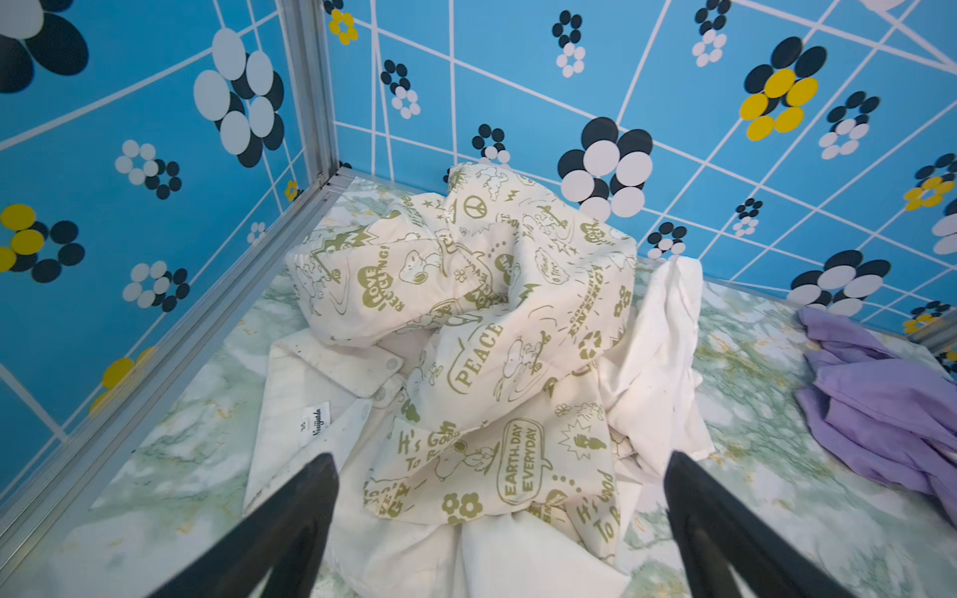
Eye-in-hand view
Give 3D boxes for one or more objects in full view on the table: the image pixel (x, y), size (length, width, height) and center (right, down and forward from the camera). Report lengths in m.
1. white cloth: [523, 290]; [0.365, 0.312, 0.158]; [-0.008, -0.007, 0.354] m

